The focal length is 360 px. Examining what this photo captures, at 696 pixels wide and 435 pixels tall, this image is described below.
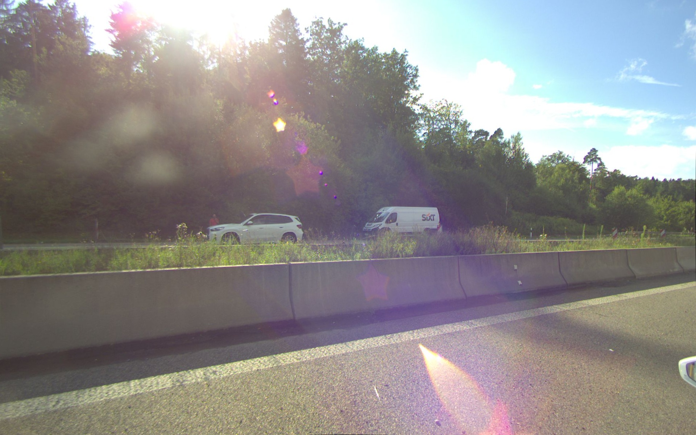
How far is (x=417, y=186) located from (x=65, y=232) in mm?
27675

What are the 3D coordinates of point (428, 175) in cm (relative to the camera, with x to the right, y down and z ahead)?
(816, -455, 3752)

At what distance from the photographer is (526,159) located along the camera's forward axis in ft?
240

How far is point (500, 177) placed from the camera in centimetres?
7222

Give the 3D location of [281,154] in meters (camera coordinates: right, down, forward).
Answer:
(-5.39, -4.86, 27.74)

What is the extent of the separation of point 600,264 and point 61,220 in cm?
2661

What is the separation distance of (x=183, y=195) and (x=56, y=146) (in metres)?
7.89

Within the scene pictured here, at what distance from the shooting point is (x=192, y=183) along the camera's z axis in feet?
76.5

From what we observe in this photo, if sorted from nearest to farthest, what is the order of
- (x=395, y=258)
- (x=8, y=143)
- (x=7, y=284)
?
1. (x=7, y=284)
2. (x=395, y=258)
3. (x=8, y=143)

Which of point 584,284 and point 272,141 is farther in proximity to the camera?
point 272,141

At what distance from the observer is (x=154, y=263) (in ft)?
15.4

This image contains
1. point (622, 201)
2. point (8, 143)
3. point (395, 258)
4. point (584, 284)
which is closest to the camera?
point (395, 258)

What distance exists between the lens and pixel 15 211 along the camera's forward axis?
66.8ft

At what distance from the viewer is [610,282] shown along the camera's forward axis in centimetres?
920

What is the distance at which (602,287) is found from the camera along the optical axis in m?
8.13

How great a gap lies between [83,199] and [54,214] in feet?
5.71

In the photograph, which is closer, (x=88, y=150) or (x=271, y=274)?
(x=271, y=274)

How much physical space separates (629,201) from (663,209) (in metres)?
18.3

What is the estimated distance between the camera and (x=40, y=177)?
20.4m

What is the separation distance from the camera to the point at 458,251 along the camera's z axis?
7631 mm

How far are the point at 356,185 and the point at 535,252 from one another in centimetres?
2272

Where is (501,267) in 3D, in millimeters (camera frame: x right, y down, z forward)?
(3285, 984, 7771)

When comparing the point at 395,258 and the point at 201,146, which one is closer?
the point at 395,258
